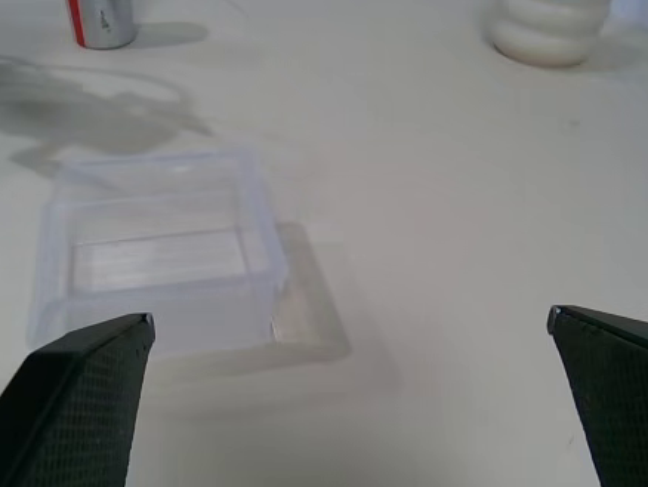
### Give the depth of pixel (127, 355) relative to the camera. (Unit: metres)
0.09 metres

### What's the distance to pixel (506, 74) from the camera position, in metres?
0.52 metres

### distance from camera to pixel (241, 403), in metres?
0.24 metres

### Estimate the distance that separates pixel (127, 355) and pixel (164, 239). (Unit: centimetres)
23 centimetres

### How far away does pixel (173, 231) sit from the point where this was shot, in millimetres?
317 millimetres

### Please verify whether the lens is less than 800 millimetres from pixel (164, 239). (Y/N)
Y

